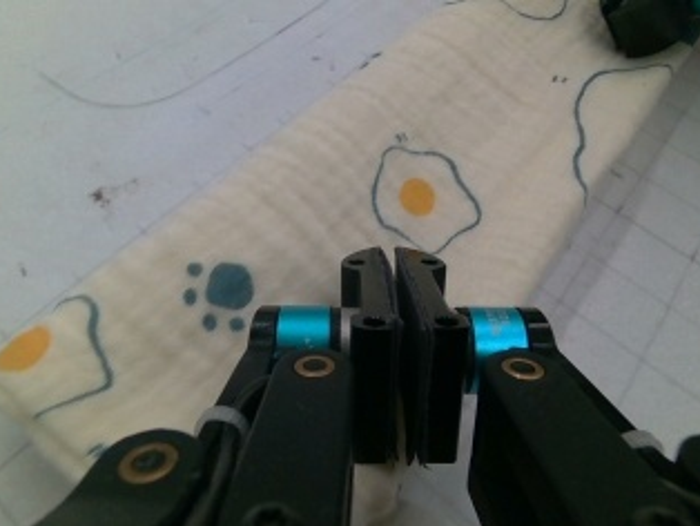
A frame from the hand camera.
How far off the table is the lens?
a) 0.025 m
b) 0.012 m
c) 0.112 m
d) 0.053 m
c

